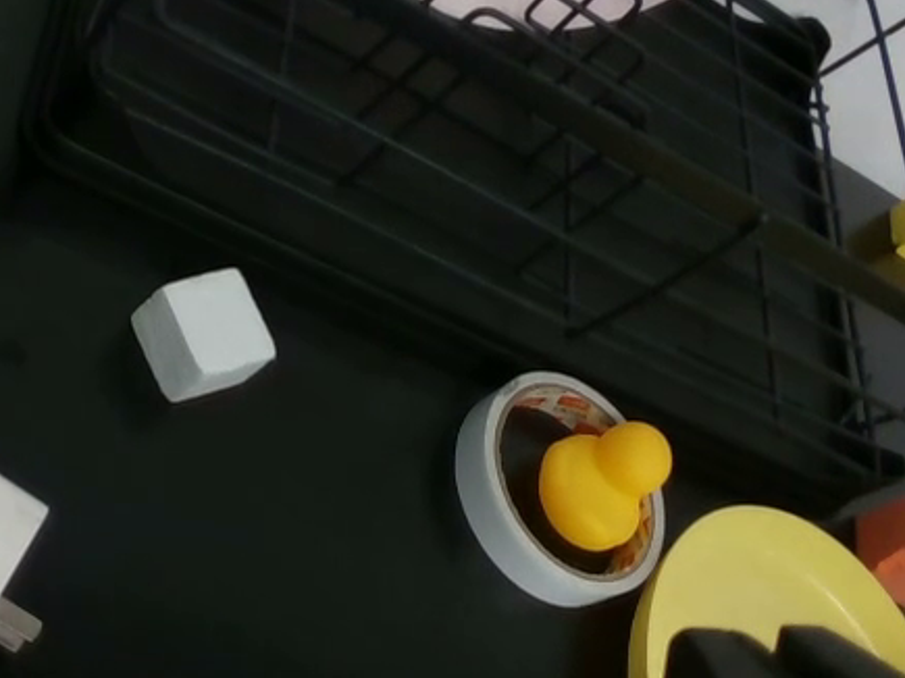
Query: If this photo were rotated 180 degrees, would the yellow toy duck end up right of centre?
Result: no
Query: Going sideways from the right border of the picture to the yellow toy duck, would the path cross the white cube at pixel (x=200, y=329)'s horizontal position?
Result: no
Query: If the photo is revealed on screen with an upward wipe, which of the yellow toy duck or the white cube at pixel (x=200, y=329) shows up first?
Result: the yellow toy duck
